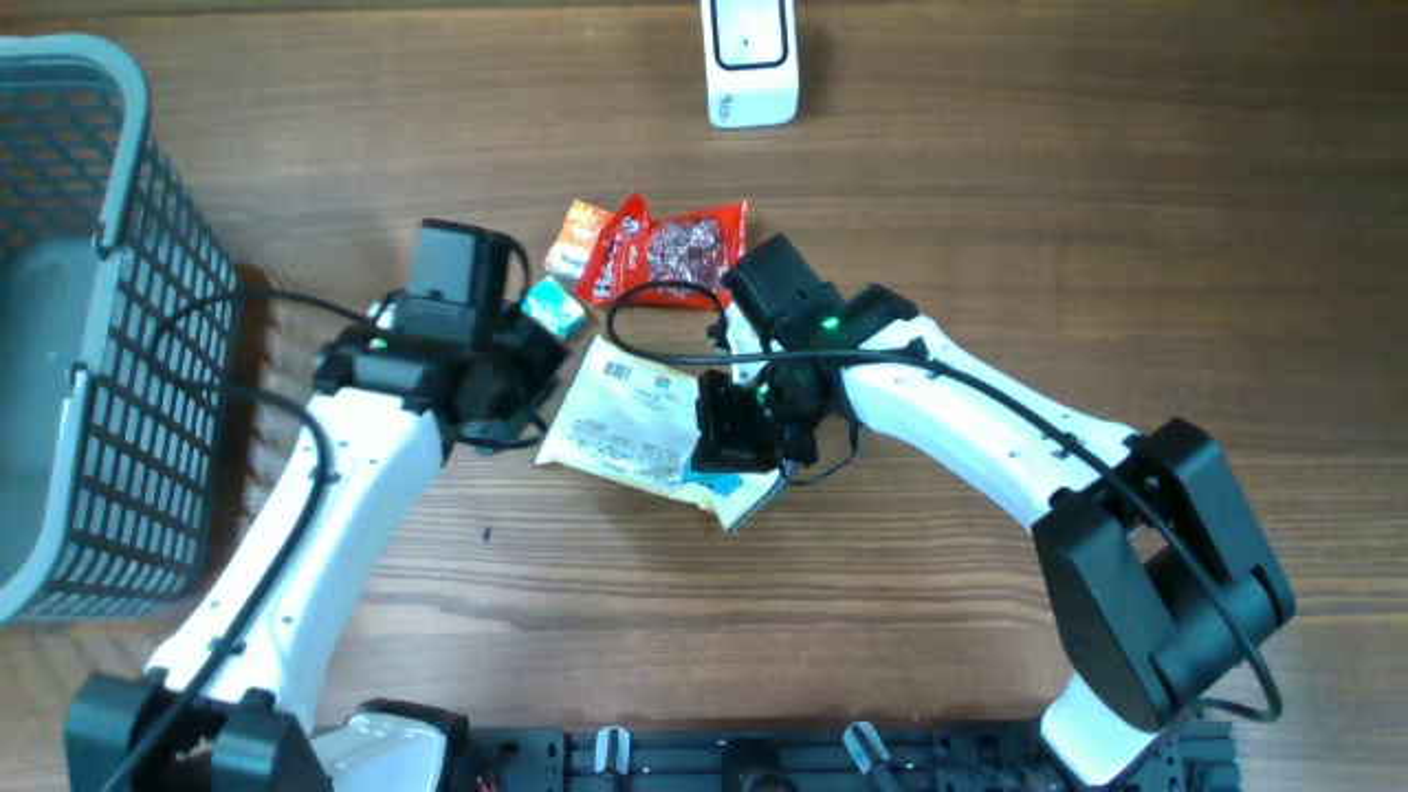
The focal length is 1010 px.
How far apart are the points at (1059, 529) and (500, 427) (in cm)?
42.0
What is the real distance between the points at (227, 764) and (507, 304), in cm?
39.7
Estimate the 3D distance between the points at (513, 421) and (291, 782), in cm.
35.1
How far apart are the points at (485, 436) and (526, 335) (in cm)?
8.0
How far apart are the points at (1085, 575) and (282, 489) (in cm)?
37.8
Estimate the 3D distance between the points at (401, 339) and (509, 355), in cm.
14.0
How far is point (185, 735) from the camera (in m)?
0.449
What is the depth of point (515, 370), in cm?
69.8
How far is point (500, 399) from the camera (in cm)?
68.4
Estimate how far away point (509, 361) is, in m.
0.691
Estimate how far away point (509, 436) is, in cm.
73.9
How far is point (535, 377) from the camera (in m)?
0.726
